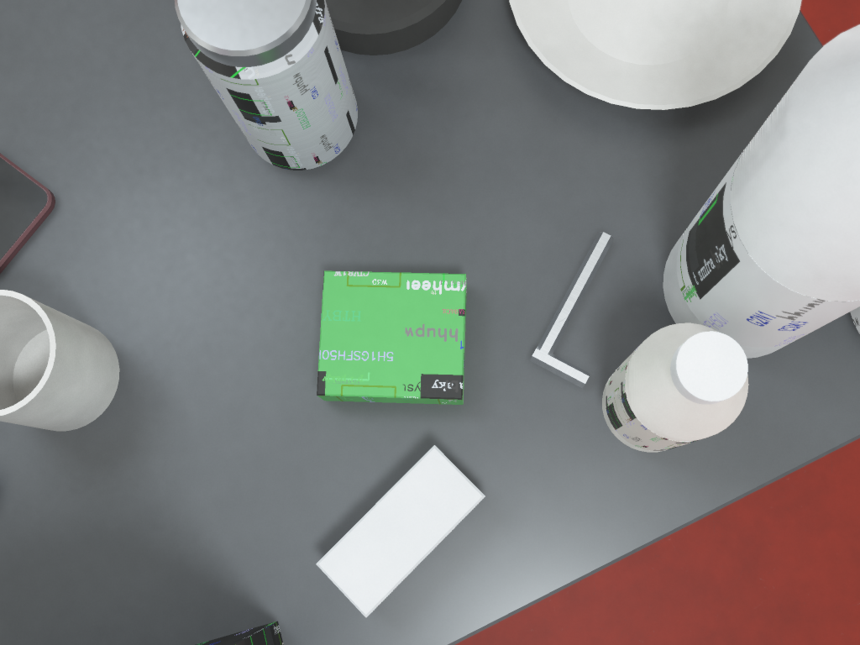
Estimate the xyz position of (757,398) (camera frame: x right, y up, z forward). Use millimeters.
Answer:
(189, -44, 544)

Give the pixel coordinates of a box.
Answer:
(392, 338)

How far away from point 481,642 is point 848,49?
120.9 cm

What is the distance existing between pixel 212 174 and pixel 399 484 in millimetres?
230

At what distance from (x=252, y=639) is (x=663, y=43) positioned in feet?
1.386

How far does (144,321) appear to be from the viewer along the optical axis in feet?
1.879

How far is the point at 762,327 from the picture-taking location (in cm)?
46.4

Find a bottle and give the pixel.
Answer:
(676, 388)

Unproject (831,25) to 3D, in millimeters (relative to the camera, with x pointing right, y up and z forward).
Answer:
(660, 488, 1545)

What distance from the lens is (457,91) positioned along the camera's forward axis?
591 millimetres

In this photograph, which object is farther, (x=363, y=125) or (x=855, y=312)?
(x=363, y=125)

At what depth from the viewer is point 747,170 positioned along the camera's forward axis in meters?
0.383

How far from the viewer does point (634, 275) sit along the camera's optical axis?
56.2cm

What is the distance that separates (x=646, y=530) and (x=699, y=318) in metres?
0.124

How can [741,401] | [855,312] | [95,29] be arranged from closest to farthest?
1. [741,401]
2. [855,312]
3. [95,29]

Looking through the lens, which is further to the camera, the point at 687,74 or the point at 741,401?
the point at 687,74

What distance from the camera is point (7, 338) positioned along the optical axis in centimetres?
54.8

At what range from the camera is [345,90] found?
53.6cm

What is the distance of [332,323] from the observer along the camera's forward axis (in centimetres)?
53.7
